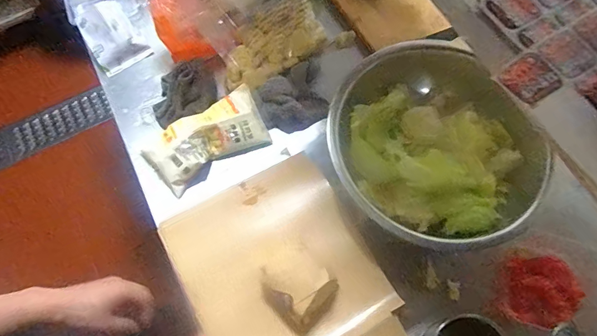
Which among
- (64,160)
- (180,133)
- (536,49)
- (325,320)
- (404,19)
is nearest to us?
(536,49)

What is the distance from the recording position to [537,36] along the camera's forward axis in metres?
0.39

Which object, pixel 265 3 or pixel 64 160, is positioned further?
pixel 64 160

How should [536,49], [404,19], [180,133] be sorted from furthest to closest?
[404,19], [180,133], [536,49]

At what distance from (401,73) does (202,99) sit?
0.41 metres

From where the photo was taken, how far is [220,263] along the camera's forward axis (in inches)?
28.58

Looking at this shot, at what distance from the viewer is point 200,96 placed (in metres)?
0.81

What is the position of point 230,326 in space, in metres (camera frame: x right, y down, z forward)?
(-0.117, 0.273, 0.688)

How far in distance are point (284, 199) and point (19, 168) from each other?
136.2 centimetres

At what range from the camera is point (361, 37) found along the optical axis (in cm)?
94.7

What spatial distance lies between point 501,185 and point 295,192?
1.242 feet

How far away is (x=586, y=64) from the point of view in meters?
0.37

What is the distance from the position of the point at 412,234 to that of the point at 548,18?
35.5 centimetres

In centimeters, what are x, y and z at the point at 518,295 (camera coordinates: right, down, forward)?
(38.2, 22.1, 70.3)

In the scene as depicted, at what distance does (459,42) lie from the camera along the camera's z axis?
2.577 feet

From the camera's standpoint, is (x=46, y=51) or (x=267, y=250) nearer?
(x=267, y=250)

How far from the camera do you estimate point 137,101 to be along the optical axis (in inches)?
32.10

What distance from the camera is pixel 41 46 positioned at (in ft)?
5.71

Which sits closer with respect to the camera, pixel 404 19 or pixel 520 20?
pixel 520 20

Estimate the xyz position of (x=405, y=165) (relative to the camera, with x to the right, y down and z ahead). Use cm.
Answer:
(19.0, -0.5, 71.0)

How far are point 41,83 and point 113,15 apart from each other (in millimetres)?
1234

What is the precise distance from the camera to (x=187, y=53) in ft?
2.75

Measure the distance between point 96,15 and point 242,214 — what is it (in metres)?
0.52
